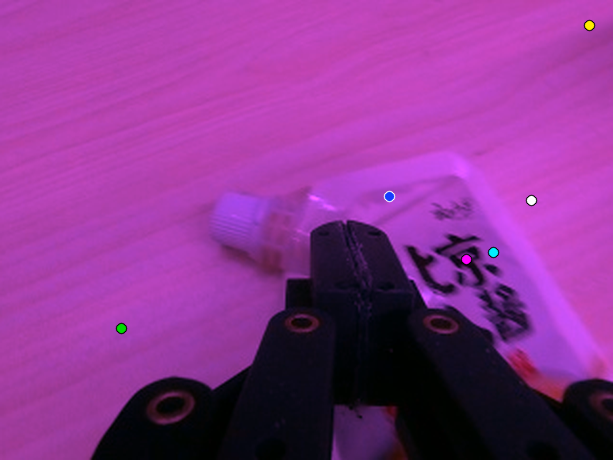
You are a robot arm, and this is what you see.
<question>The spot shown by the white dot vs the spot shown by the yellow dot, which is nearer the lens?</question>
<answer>The spot shown by the white dot</answer>
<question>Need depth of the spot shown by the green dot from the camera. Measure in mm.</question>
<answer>133mm</answer>
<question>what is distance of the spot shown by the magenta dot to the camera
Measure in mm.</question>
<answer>133mm</answer>
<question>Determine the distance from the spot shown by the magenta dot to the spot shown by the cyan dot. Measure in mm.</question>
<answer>10mm</answer>
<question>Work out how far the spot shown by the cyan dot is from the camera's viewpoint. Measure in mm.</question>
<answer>134mm</answer>
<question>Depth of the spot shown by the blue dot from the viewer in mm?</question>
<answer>144mm</answer>
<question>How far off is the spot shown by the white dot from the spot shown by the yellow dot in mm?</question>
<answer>95mm</answer>
